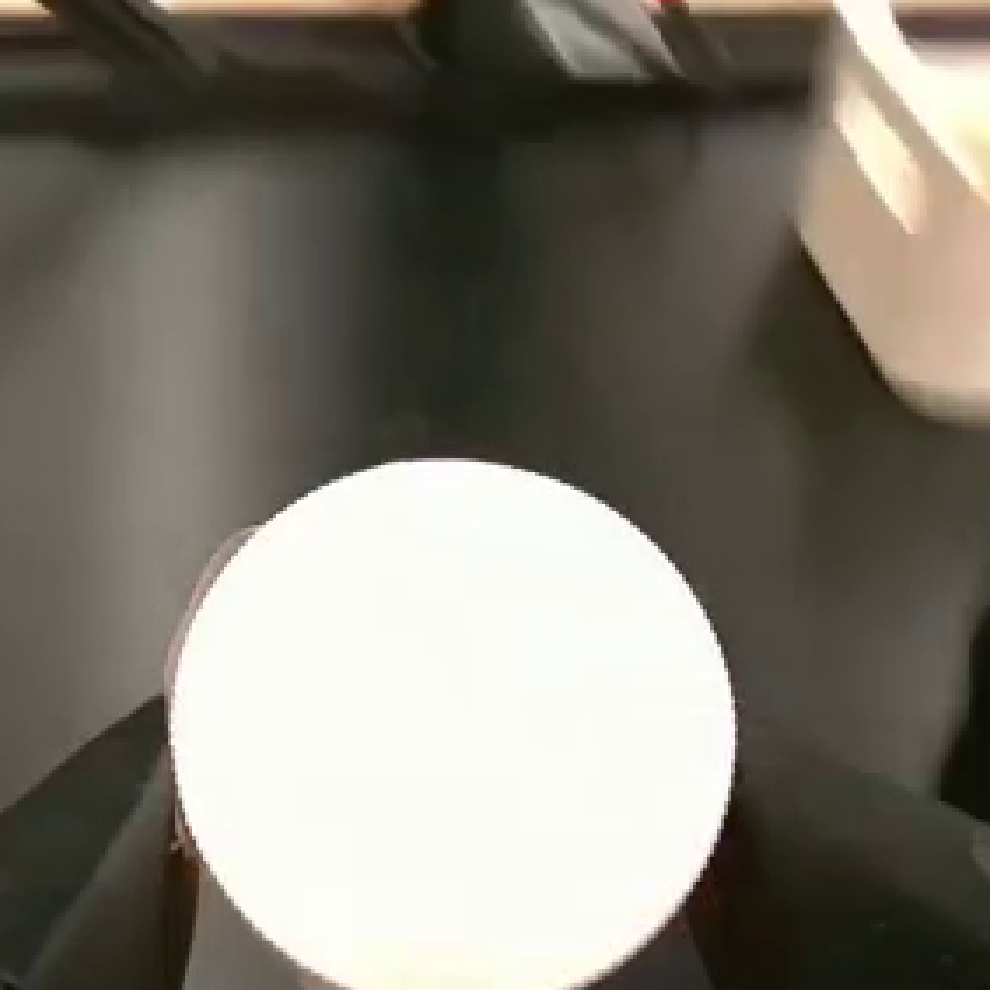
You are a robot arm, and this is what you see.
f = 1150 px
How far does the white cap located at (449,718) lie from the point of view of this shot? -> Approximately 89 millimeters
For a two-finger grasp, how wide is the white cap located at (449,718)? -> Approximately 44 millimeters
